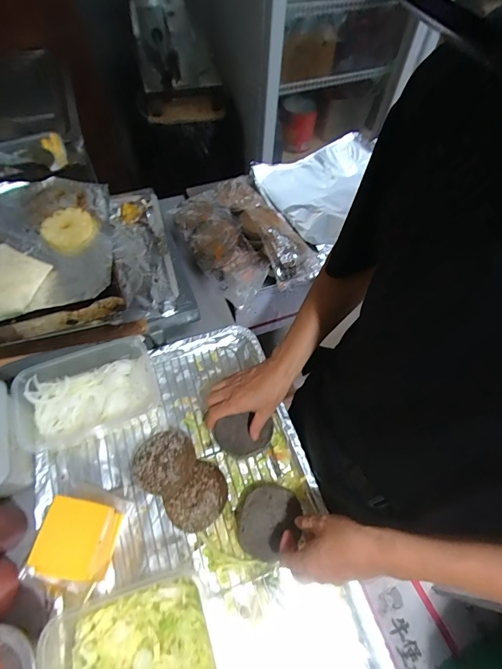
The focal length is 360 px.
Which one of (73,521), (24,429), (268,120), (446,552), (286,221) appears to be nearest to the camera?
(446,552)

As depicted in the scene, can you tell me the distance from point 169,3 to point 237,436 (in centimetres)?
117.8

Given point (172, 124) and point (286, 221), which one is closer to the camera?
point (286, 221)

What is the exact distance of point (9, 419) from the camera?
50.1cm

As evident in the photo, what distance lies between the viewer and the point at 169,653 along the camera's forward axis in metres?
0.414

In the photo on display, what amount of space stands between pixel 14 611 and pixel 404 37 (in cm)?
163.4

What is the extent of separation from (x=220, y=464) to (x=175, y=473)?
0.277ft

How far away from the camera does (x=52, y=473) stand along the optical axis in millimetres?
534

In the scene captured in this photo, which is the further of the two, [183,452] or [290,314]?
[290,314]

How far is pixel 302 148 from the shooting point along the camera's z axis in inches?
57.84

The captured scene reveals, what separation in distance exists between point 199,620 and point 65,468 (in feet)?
0.928

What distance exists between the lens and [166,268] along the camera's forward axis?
618mm

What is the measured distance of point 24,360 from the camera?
0.554m

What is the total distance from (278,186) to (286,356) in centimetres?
48.4

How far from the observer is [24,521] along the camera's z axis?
1.674ft

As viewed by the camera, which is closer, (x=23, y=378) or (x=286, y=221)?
(x=23, y=378)

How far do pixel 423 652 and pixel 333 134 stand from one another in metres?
1.786

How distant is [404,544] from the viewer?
0.367 meters

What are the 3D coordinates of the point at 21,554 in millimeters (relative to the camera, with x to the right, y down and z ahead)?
(-320, 307, 499)

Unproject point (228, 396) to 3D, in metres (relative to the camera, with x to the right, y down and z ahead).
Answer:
(-0.034, 0.091, 0.529)

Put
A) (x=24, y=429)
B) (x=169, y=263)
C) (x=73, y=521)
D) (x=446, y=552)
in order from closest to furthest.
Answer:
(x=446, y=552) < (x=73, y=521) < (x=24, y=429) < (x=169, y=263)

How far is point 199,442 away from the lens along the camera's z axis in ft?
1.871

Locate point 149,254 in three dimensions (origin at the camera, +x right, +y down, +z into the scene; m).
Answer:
(-0.183, -0.145, 0.648)
